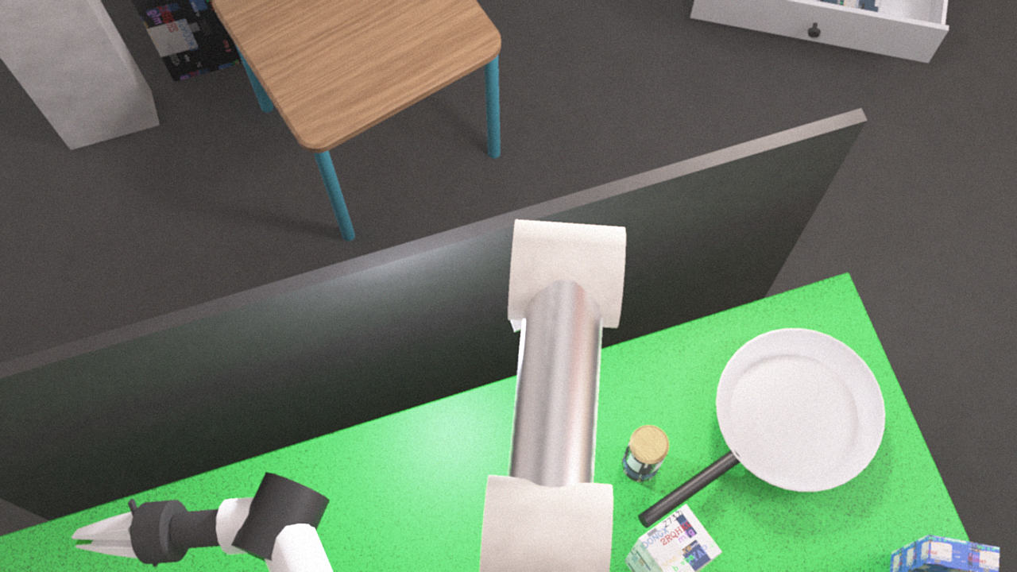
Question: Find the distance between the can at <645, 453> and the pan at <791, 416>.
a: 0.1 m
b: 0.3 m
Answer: b

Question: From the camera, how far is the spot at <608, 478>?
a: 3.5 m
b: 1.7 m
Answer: b

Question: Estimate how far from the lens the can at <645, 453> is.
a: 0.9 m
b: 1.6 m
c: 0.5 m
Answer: b

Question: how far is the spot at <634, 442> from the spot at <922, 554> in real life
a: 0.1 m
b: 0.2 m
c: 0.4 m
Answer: c

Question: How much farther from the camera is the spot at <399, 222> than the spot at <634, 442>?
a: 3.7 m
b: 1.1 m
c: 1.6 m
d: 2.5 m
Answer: b

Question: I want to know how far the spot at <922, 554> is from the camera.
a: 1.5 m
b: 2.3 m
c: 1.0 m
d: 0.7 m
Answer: a

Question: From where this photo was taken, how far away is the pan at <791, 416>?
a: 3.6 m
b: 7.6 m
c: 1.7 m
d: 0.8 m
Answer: c

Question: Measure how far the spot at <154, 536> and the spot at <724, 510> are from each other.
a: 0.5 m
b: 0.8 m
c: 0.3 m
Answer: b

